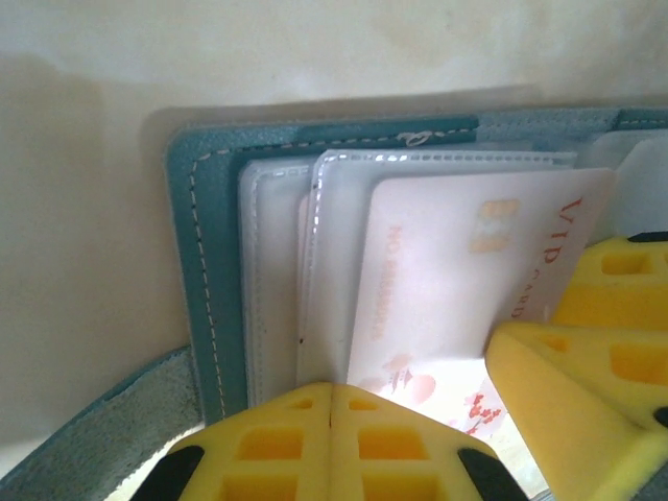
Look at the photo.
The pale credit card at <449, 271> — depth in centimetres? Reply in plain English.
Roughly 8.6 cm.

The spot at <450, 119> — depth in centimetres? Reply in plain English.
Roughly 7.8 cm.

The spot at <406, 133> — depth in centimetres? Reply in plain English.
Roughly 7.5 cm.

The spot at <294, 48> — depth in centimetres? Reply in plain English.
Roughly 6.2 cm.

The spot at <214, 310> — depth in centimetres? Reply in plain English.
Roughly 7.6 cm.

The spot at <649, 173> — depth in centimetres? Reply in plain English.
Roughly 11.0 cm.

